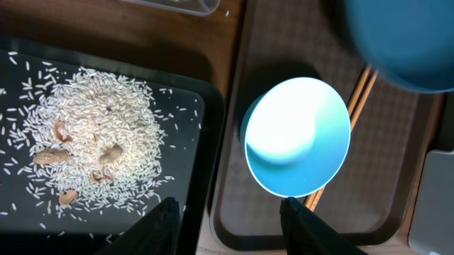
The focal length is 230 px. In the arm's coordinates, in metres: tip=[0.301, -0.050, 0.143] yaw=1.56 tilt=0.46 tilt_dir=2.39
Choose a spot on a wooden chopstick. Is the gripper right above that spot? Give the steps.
Wooden chopstick: pixel (362, 92)
Going straight down, the gripper lands at: (181, 143)
Offset right in the picture ~ 0.230 m
Offset up in the picture ~ 0.056 m
Picture right, in the arm's axes = (cos(yaw), sin(yaw)) = (cos(1.56), sin(1.56)) = (0.011, 1.000)
Picture up, in the arm's axes = (-sin(yaw), cos(yaw)) = (-1.000, 0.011)
Move = offset right * picture right + offset up * picture up = 0.230 * (0.011, 1.000) + 0.056 * (-1.000, 0.011) = (-0.053, 0.231) m
Goal = tip + move = (0.301, -0.050) + (-0.053, 0.231) = (0.248, 0.181) m
Length of the move = sqrt((-0.053)**2 + 0.231**2) = 0.237 m
Lined up (within 0.02 m)? 0.237 >= 0.02, so no
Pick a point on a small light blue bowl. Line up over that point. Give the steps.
Small light blue bowl: pixel (294, 173)
Going straight down, the gripper lands at: (181, 143)
Offset right in the picture ~ 0.121 m
Offset up in the picture ~ -0.038 m
Picture right, in the arm's axes = (cos(yaw), sin(yaw)) = (cos(1.56), sin(1.56)) = (0.011, 1.000)
Picture up, in the arm's axes = (-sin(yaw), cos(yaw)) = (-1.000, 0.011)
Move = offset right * picture right + offset up * picture up = 0.121 * (0.011, 1.000) + (-0.038) * (-1.000, 0.011) = (0.039, 0.121) m
Goal = tip + move = (0.301, -0.050) + (0.039, 0.121) = (0.340, 0.071) m
Length of the move = sqrt(0.039**2 + 0.121**2) = 0.127 m
Already lined up (within 0.02 m)? 0.127 >= 0.02, so no
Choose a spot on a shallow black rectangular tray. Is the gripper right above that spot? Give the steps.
Shallow black rectangular tray: pixel (24, 237)
Going straight down, the gripper lands at: (181, 143)
Offset right in the picture ~ -0.140 m
Offset up in the picture ~ -0.080 m
Picture right, in the arm's axes = (cos(yaw), sin(yaw)) = (cos(1.56), sin(1.56)) = (0.011, 1.000)
Picture up, in the arm's axes = (-sin(yaw), cos(yaw)) = (-1.000, 0.011)
Move = offset right * picture right + offset up * picture up = -0.140 * (0.011, 1.000) + (-0.080) * (-1.000, 0.011) = (0.078, -0.141) m
Goal = tip + move = (0.301, -0.050) + (0.078, -0.141) = (0.379, -0.191) m
Length of the move = sqrt(0.078**2 + (-0.141)**2) = 0.161 m
Lined up (within 0.02 m)? 0.161 >= 0.02, so no
